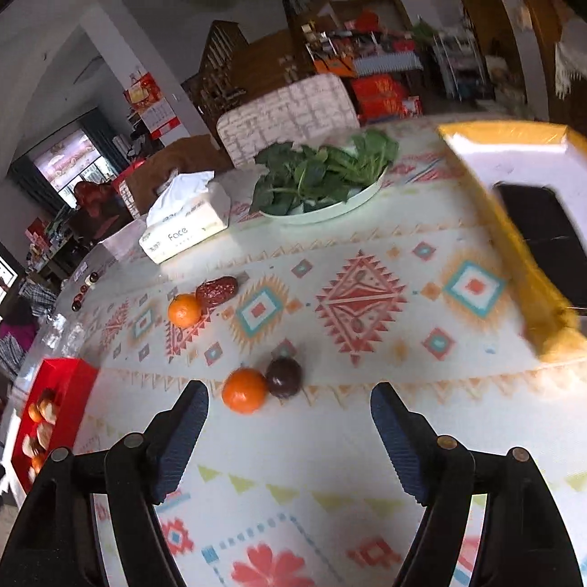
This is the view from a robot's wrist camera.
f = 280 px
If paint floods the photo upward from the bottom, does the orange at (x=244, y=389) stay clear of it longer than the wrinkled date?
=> no
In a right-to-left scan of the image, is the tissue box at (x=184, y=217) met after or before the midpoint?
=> after
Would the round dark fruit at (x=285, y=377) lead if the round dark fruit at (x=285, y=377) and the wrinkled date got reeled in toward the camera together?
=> yes
